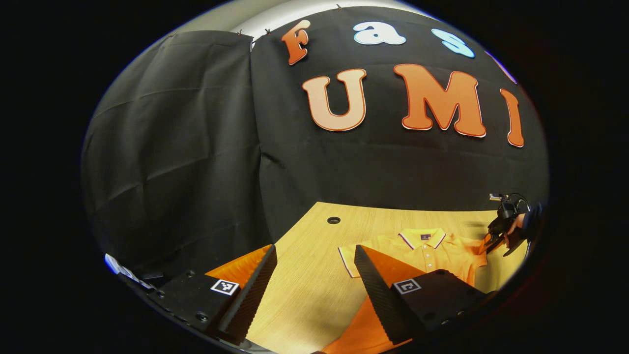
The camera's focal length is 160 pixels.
Question: If you measured from the camera, how much farther would pixel x=408, y=221 be than the shirt at x=432, y=248?
Answer: About 7.5 inches.

Question: If you measured from the camera, how much farther would pixel x=394, y=171 be than pixel x=377, y=281?
Answer: About 20.4 inches.

Question: If you measured from the camera, how much farther would pixel x=200, y=207 be than pixel x=416, y=262?
Answer: About 9.9 inches.

Question: Looking at this photo, what's the depth of pixel x=311, y=106?
Answer: About 26.5 inches.

Question: Where along the depth axis is pixel x=232, y=256, counting from the camera?
Answer: About 25.9 inches.

